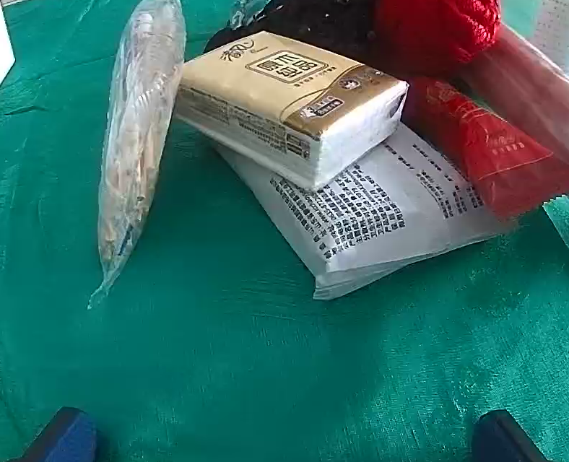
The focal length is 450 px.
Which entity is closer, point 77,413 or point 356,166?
point 77,413

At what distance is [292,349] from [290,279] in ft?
0.084

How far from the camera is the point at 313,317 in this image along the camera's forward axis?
0.134 meters

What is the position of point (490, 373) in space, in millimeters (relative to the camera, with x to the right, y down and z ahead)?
(63, 42, 121)

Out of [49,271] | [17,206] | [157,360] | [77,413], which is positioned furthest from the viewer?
[17,206]

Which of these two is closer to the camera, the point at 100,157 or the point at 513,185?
the point at 513,185

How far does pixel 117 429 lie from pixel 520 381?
121mm

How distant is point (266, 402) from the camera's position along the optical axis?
114 mm

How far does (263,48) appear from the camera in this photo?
6.60 inches

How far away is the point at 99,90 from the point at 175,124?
73 millimetres

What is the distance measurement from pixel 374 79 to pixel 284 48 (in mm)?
40

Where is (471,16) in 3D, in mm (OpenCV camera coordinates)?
(76, -91, 157)

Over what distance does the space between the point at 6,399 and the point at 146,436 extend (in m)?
0.049

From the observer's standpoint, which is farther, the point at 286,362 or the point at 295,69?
the point at 295,69

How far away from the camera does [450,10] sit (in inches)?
6.17

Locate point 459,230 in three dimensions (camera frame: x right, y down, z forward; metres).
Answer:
(0.060, -0.001, 0.145)

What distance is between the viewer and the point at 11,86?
25.5 cm

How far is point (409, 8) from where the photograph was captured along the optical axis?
166mm

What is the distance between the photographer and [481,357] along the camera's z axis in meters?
0.124

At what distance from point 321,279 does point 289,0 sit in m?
0.140

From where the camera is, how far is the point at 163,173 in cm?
18.1

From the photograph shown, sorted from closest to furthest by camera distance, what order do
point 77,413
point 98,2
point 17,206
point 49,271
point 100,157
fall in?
point 77,413
point 49,271
point 17,206
point 100,157
point 98,2

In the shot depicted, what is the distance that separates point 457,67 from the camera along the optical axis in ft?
0.574
